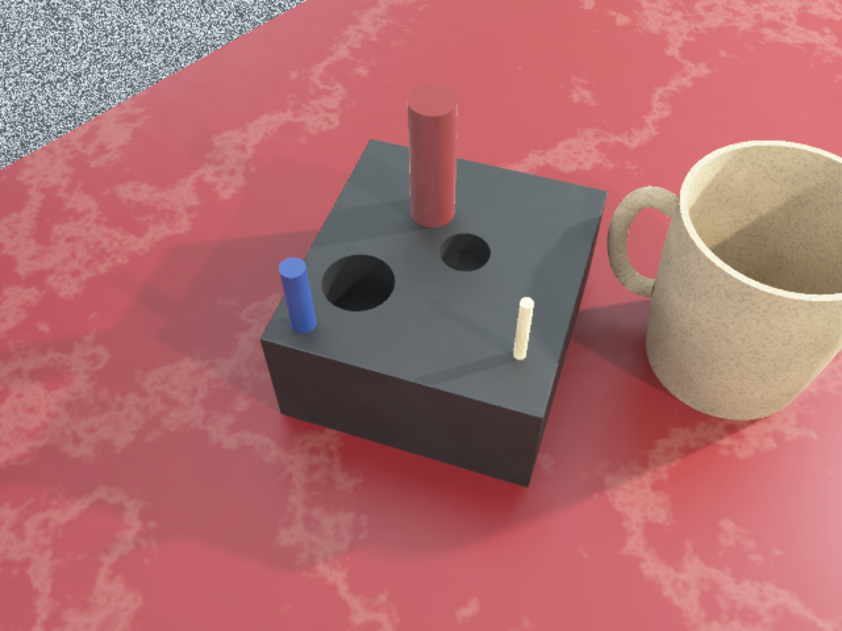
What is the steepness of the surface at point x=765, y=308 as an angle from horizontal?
90°
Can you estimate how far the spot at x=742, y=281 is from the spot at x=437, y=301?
0.131 metres
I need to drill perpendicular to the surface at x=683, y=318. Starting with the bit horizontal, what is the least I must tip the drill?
2°
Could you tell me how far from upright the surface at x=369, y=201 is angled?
90°
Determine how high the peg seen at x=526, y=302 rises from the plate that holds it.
0.037 metres
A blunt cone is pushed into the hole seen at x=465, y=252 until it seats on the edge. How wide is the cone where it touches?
0.025 metres
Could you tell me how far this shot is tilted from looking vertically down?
37°
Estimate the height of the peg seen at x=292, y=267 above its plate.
0.039 metres
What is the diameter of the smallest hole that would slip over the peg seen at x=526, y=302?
0.005 metres
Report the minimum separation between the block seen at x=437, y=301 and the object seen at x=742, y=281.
0.005 metres
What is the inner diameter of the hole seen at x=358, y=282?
0.035 metres
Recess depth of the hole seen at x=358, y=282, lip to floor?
0.030 metres
